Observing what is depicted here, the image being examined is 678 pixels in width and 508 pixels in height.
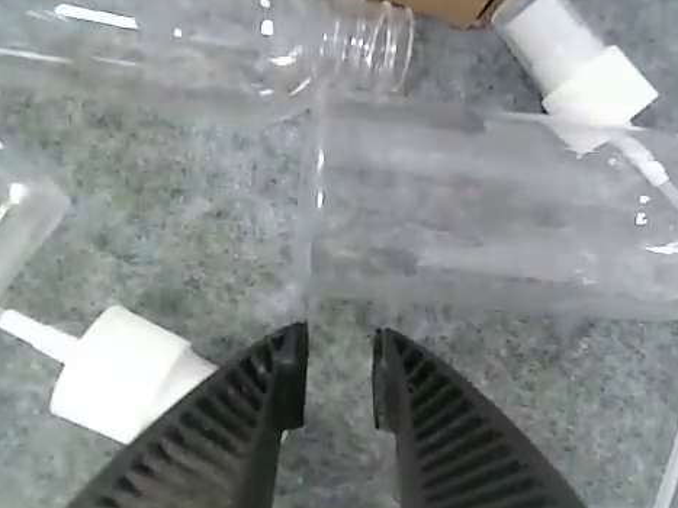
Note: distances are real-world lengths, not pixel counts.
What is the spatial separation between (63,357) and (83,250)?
0.023m

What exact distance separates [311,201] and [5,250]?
64 mm

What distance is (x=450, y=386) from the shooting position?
0.113 m

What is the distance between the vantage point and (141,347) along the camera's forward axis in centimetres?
13.1

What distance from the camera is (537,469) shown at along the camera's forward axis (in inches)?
3.64

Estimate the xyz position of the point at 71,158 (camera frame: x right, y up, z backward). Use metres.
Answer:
(-0.058, 0.021, -0.146)

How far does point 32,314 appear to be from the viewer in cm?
14.0

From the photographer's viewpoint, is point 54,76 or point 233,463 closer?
point 233,463

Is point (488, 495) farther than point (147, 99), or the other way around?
point (147, 99)

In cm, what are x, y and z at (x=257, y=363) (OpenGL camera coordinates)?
(-1.4, -2.0, -11.8)

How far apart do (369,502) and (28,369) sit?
0.250 feet

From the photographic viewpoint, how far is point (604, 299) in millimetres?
152

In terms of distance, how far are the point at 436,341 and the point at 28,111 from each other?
10.4 cm

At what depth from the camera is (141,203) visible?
0.482 ft

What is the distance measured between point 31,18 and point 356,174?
80 mm

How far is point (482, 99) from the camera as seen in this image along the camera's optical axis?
162 millimetres

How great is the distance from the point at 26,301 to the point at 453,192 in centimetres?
9.3

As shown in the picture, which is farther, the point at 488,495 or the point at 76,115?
the point at 76,115

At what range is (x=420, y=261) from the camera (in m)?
0.146

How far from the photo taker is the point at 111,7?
153 mm

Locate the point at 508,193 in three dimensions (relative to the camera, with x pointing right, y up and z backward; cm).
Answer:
(3.9, 1.4, -14.7)
